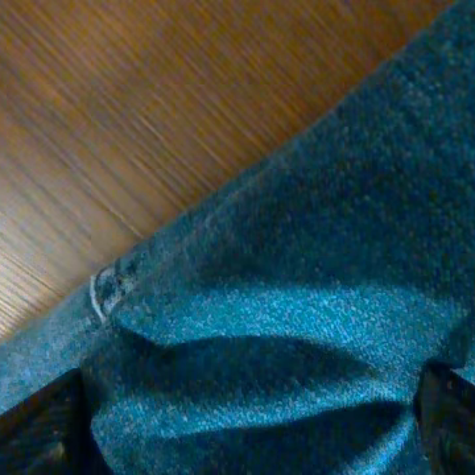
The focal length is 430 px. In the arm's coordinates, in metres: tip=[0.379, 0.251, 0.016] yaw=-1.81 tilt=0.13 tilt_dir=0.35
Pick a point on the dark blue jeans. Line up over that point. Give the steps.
Dark blue jeans: at (451, 231)
Where the gripper would land: (259, 360)
Error right in the image ~ 0.045 m
Error up in the image ~ 0.032 m
Image right, in the arm's axes = (cos(yaw), sin(yaw)) = (cos(-1.81), sin(-1.81)) = (-0.237, -0.972)
Image up, in the arm's axes = (-sin(yaw), cos(yaw)) = (0.972, -0.237)
Move = error right * image right + error up * image up = 0.045 * (-0.237, -0.972) + 0.032 * (0.972, -0.237) = (0.020, -0.051) m
Goal = tip + move = (0.379, 0.251) + (0.020, -0.051) = (0.399, 0.200) m
Distance to move = sqrt(0.020**2 + (-0.051)**2) = 0.055 m
Lined up before moving (within 0.02 m)? 0.055 >= 0.02, so no
